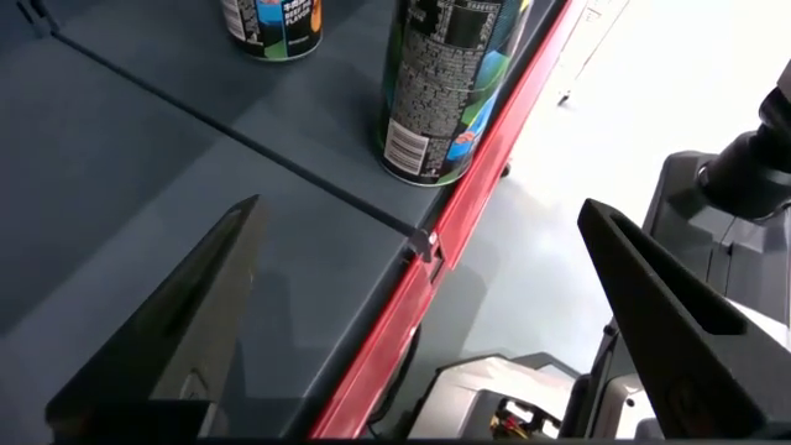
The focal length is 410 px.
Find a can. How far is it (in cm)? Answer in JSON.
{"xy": [454, 36], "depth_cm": 17.6}
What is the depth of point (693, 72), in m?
1.857
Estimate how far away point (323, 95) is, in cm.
28.0
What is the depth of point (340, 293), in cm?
21.3
